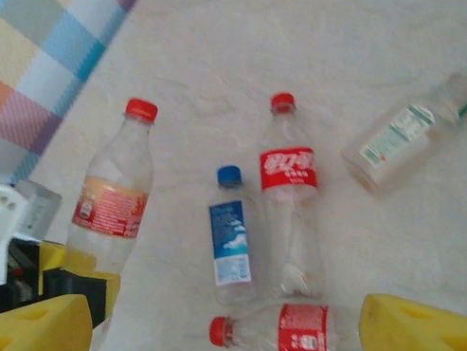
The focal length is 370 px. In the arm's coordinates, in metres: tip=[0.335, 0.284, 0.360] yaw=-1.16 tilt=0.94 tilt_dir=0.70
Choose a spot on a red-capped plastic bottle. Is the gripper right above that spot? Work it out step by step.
Red-capped plastic bottle: pixel (309, 338)
Where the gripper would land: (345, 334)
Gap right in the picture ≈ -0.030 m
Gap up in the picture ≈ -0.002 m
Picture right, in the arm's axes = (cos(yaw), sin(yaw)) = (cos(-1.16), sin(-1.16)) = (0.399, -0.917)
Picture up, in the arm's axes = (-sin(yaw), cos(yaw)) = (0.917, 0.399)
Move = gap right * picture right + gap up * picture up = -0.030 * (0.399, -0.917) + (-0.002) * (0.917, 0.399) = (-0.014, 0.027) m
Goal = tip + move = (0.335, 0.284) + (-0.014, 0.027) = (0.321, 0.311) m
Length of the move = sqrt((-0.014)^2 + 0.027^2) = 0.030 m
Lined up (within 0.02 m)? 0.030 >= 0.02, so no
